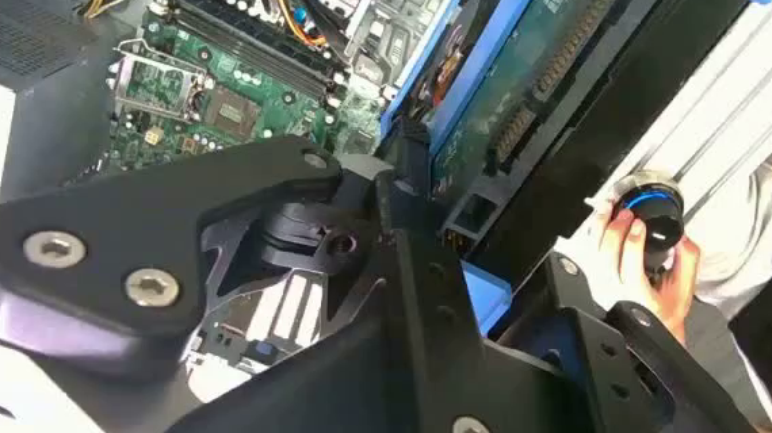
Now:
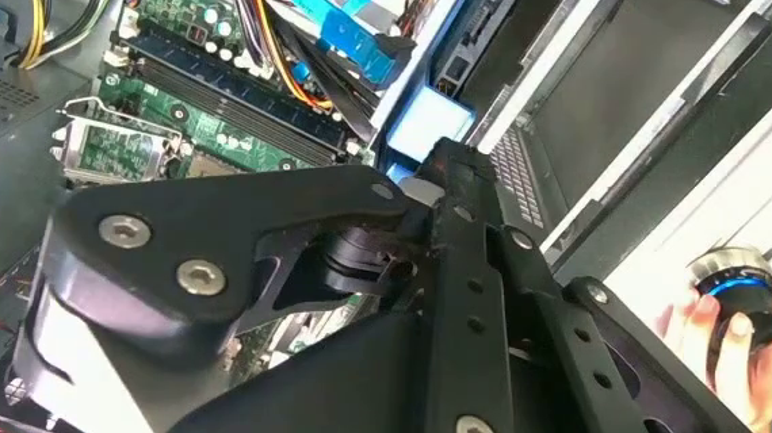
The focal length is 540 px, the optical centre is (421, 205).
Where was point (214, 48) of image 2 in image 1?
[233, 0]
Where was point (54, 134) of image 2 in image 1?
[110, 67]
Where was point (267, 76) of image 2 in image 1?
[274, 21]
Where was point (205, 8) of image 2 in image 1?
out of view
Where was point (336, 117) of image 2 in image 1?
[326, 54]
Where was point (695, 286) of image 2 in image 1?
[615, 200]
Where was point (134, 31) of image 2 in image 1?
out of view
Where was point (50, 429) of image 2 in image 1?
hidden
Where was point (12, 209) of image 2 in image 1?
[77, 125]
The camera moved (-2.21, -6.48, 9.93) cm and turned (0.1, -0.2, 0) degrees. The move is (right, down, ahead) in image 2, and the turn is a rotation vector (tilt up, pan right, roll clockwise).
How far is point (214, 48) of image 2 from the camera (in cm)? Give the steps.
Same point in image 1: (233, 0)
Lens distortion: small
Corrected for the turn = (233, 0) rotated by (-0.1, 0.2, 0) degrees = (235, 1)
Parallax in y = 1 - 48 = -47 px
Pixels from centre = 1 - 205 = -204 px
Depth = (focal length · move down - pixels from centre · move ahead) / parallax = (540 · (-6.48) - (-204) · 9.93) / (-47) = (-3499.2 - (-2025.72)) / (-47) = -1473.48 / (-47) = 31.4 cm
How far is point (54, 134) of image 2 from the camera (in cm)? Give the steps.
Same point in image 1: (110, 67)
Lens distortion: small
Corrected for the turn = (110, 67) rotated by (-0.1, 0.2, 0) degrees = (113, 68)
Parallax in y = 68 - 134 = -66 px
Pixels from centre = 68 - 205 = -137 px
Depth = (focal length · move down - pixels from centre · move ahead) / parallax = (540 · (-6.48) - (-137) · 9.93) / (-66) = (-3499.2 - (-1360.41)) / (-66) = -2138.79 / (-66) = 32.4 cm
